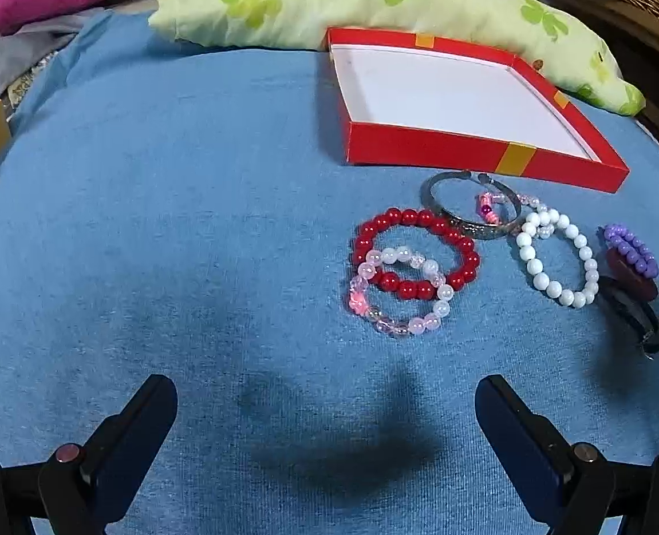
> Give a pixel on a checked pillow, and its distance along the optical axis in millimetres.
I can't spot any checked pillow.
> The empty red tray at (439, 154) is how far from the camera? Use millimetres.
225mm or so.
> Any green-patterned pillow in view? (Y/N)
Y
